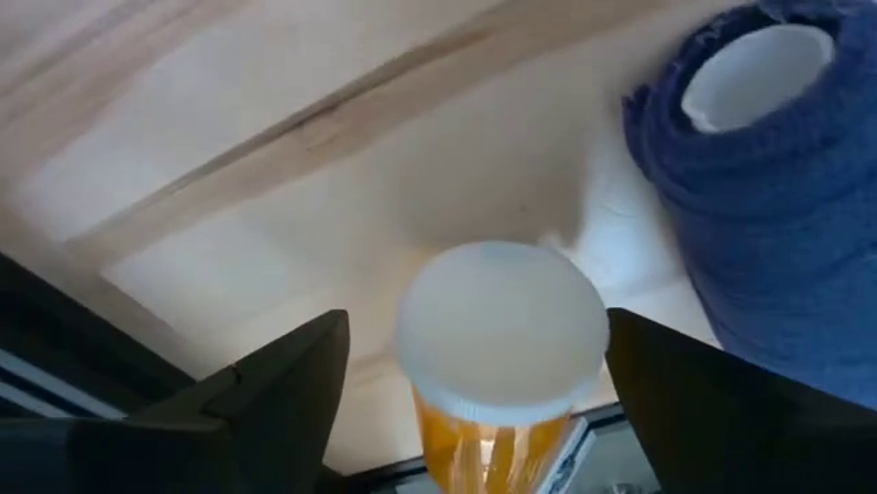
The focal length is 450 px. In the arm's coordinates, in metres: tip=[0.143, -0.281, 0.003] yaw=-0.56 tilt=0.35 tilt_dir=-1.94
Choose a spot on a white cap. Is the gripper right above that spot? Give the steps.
White cap: at (502, 360)
Going straight down, the gripper lands at: (482, 328)
Error right in the image ~ 0.001 m
Error up in the image ~ 0.009 m (measured in the arm's xy plane; from this camera angle, the point appears below the landing spot)
Image right, in the arm's axes = (cos(yaw), sin(yaw)) = (cos(-0.56), sin(-0.56)) = (0.847, -0.531)
Image up, in the arm's axes = (-sin(yaw), cos(yaw)) = (0.531, 0.847)
Move = error right * image right + error up * image up = 0.001 * (0.847, -0.531) + 0.009 * (0.531, 0.847) = (0.006, 0.007) m
New position = tip + move = (0.143, -0.281) + (0.006, 0.007) = (0.149, -0.274) m
Length of the move = sqrt(0.006**2 + 0.007**2) = 0.009 m
Lined up (within 0.02 m)? 0.009 < 0.02, so yes
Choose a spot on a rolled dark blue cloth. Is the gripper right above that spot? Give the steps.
Rolled dark blue cloth: at (768, 192)
Going straight down, the gripper lands at: (482, 328)
Error right in the image ~ 0.049 m
Error up in the image ~ 0.042 m
Image right, in the arm's axes = (cos(yaw), sin(yaw)) = (cos(-0.56), sin(-0.56)) = (0.847, -0.531)
Image up, in the arm's axes = (-sin(yaw), cos(yaw)) = (0.531, 0.847)
Move = error right * image right + error up * image up = 0.049 * (0.847, -0.531) + 0.042 * (0.531, 0.847) = (0.064, 0.010) m
New position = tip + move = (0.143, -0.281) + (0.064, 0.010) = (0.207, -0.271) m
Length of the move = sqrt(0.064**2 + 0.010**2) = 0.065 m
Lined up (within 0.02 m)? 0.065 >= 0.02, so no
